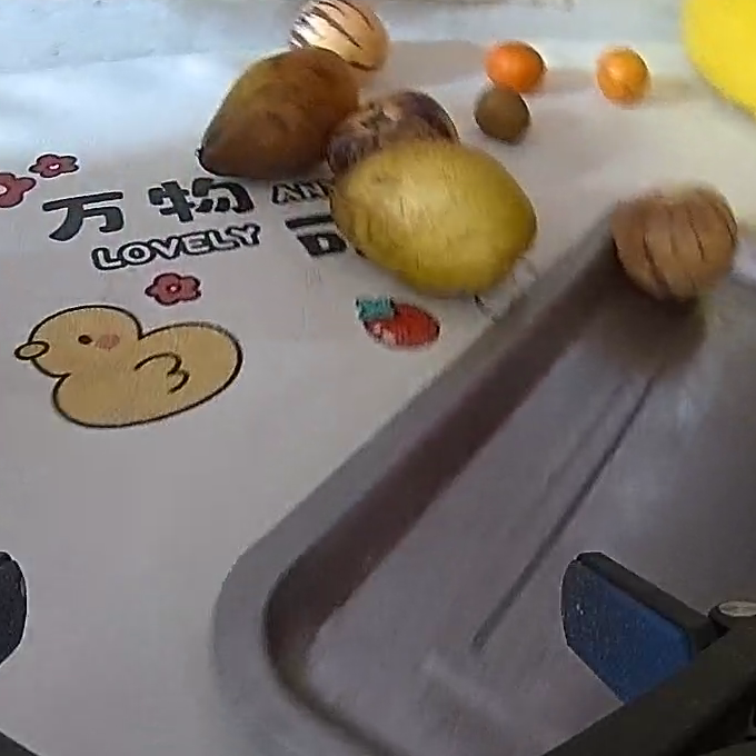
Query: Does the speckled yellow fruit @ [435, 214] have a width larger than 0.1 m?
A. Yes
B. No
Result: B.
Query: How wide is the sticker @ [119, 374], so I know how far to open the claw?
A. 0.068 m
B. 0.035 m
Result: A.
